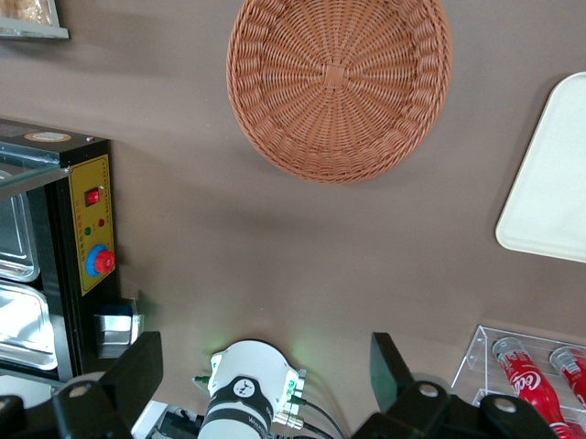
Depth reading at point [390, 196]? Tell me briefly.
About 22.5 inches from the camera.
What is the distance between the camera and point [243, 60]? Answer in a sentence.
That's 19.3 inches.
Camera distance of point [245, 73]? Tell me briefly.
19.8 inches.
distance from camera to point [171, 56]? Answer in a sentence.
It's roughly 21.1 inches from the lens.
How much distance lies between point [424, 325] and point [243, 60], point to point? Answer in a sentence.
The distance is about 21.5 inches.
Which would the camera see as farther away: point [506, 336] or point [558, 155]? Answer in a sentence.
My answer is point [506, 336].
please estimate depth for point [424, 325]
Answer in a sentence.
It's 25.9 inches away.
